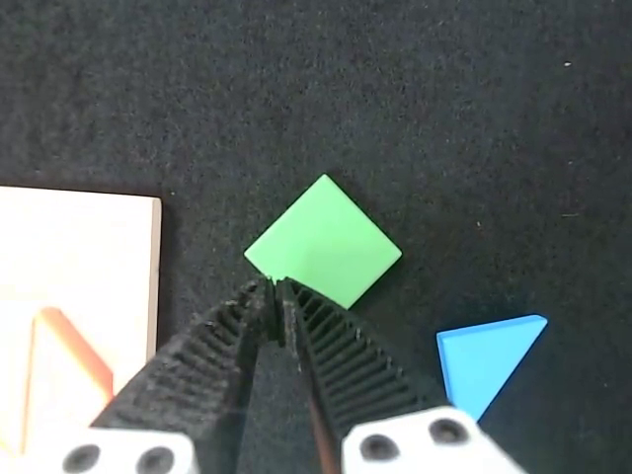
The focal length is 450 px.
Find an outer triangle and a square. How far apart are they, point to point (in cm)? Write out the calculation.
Outer triangle: pixel (491, 356), depth ≈ 14.2 cm
Square: pixel (323, 240), depth ≈ 13.8 cm
Gap in the image plane ≈ 6.4 cm
Depth gap = 14.2 − 13.8 = 0.4 cm
Straight-line distance = √(gap in the image plane² + depth gap²) = √(6.4² + 0.4²) = 6.4 cm
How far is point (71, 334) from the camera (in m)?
0.141
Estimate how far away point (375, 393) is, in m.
0.087
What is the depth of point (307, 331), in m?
0.106
